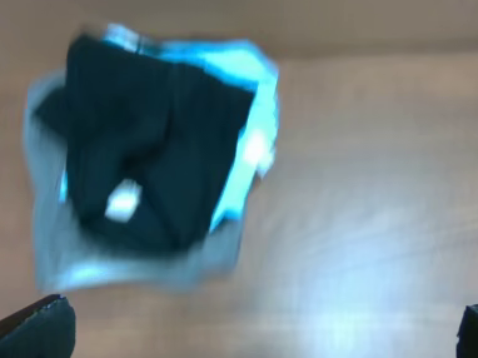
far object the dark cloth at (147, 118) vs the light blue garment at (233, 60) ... light blue garment
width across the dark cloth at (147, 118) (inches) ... 8.0
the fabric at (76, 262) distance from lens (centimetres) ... 43.6
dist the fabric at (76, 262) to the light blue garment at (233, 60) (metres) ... 0.283
